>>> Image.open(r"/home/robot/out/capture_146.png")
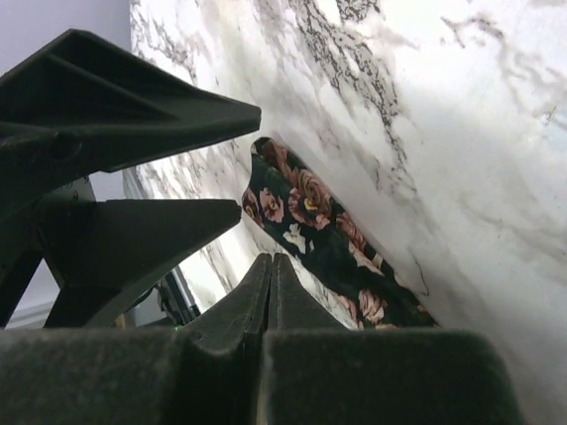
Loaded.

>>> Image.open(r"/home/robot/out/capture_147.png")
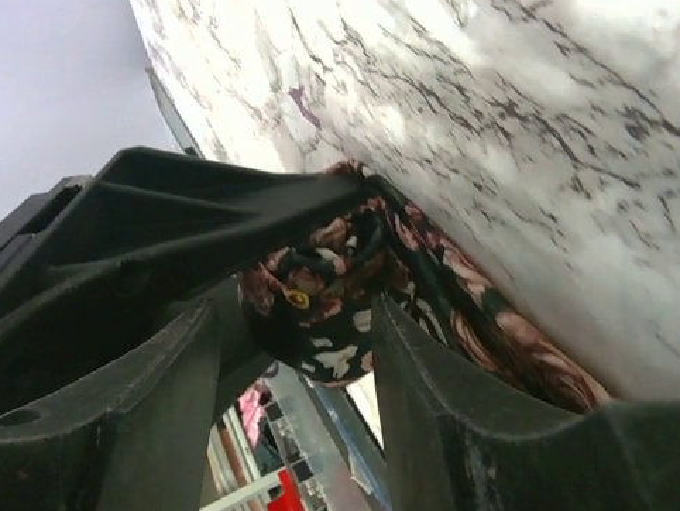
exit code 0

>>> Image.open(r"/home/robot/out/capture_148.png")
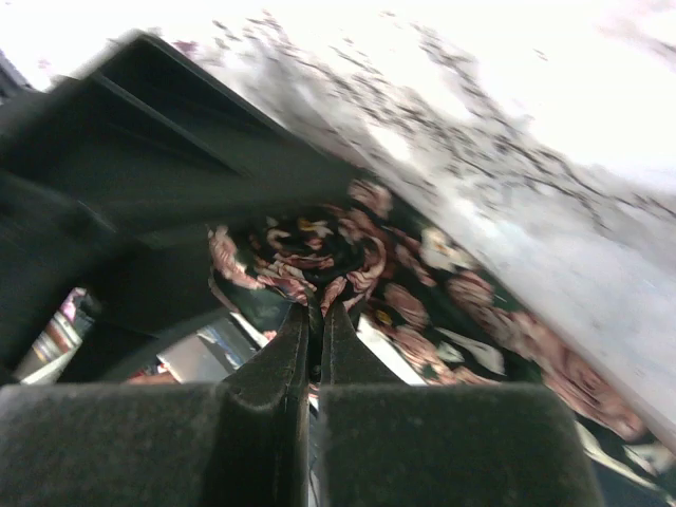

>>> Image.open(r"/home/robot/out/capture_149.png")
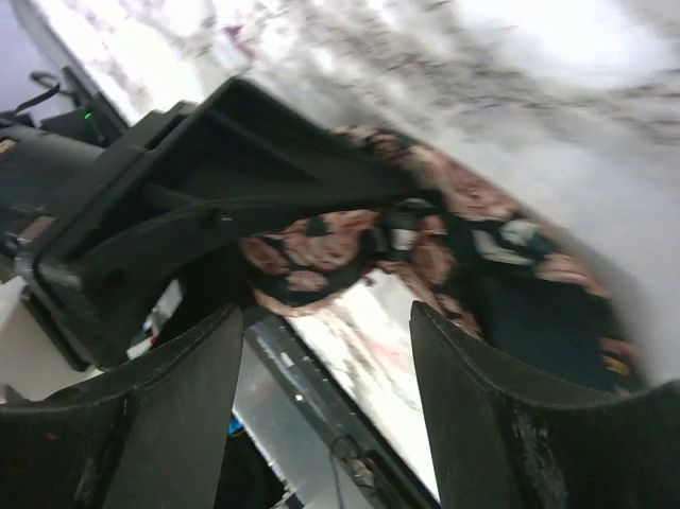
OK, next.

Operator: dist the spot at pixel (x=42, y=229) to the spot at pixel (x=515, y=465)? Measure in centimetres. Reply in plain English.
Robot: ~12.4 centimeters
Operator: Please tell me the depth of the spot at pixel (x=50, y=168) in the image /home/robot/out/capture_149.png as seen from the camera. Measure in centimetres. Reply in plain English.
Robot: Depth: 13.9 centimeters.
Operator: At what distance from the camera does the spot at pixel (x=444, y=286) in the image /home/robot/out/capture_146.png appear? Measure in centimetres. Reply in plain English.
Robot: About 12.8 centimeters from the camera.
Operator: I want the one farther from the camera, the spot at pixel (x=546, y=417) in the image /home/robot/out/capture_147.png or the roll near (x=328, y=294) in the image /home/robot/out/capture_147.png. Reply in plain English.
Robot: The roll near (x=328, y=294) in the image /home/robot/out/capture_147.png is further.
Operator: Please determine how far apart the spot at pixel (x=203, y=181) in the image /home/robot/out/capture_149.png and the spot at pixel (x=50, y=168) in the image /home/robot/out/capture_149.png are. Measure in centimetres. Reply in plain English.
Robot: I'd say 5.2 centimeters.
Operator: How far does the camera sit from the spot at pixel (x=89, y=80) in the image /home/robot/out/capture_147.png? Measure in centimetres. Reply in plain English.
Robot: I'd say 72.1 centimeters.
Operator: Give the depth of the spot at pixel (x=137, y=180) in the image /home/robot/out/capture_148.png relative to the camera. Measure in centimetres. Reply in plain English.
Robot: 11.4 centimeters from the camera.
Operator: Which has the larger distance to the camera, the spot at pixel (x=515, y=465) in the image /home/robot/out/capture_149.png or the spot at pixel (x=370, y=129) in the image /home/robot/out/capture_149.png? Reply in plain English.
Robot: the spot at pixel (x=370, y=129) in the image /home/robot/out/capture_149.png
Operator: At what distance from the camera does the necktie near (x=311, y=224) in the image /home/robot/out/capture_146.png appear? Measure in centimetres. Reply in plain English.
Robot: I'd estimate 15.9 centimeters.
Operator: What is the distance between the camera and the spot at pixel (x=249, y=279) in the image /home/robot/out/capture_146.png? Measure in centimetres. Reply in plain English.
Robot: About 11.5 centimeters.
